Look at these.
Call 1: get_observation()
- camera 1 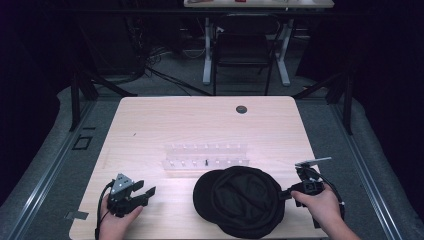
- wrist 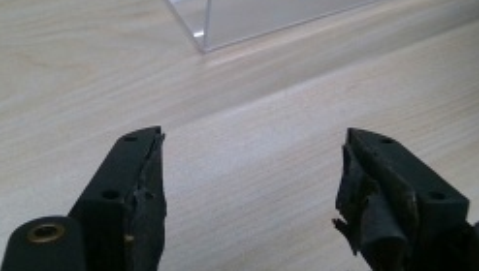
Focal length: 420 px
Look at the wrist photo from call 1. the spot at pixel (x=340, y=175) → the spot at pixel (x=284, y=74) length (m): 0.055
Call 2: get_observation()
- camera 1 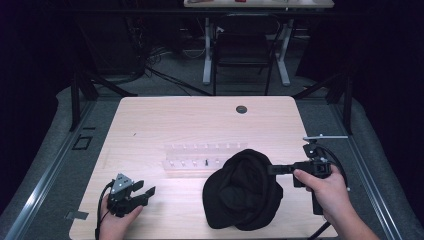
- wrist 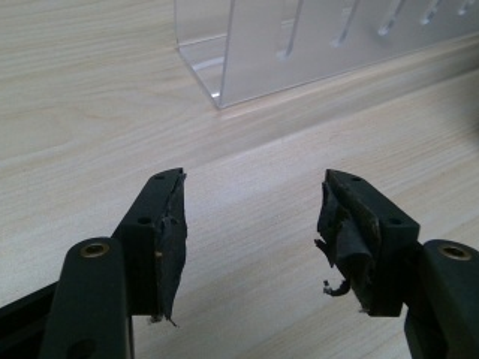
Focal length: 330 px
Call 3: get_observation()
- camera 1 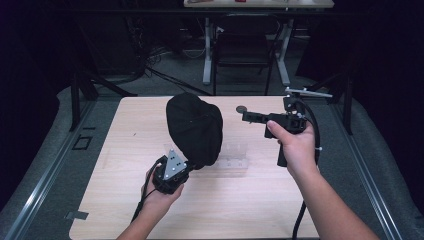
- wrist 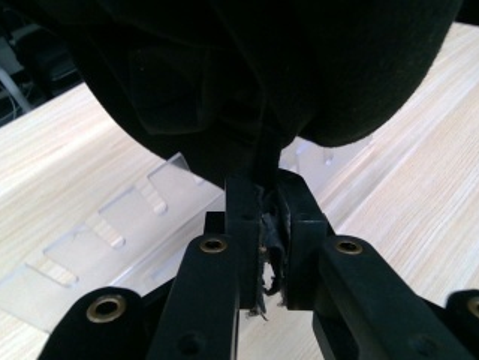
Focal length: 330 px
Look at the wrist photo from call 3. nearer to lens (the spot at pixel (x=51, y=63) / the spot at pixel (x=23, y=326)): spot at pixel (x=23, y=326)
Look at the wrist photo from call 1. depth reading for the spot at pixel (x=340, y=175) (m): 0.168
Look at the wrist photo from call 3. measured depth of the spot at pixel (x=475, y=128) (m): 0.299
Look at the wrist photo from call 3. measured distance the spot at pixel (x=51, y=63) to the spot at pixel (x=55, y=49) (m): 0.066
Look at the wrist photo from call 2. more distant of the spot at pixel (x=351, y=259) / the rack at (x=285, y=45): rack at (x=285, y=45)
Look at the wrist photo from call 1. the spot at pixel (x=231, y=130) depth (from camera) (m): 0.173
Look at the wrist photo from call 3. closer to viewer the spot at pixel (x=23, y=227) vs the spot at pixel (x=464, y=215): spot at pixel (x=464, y=215)
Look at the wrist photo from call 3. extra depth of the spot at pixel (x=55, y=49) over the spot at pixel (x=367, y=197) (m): 0.777
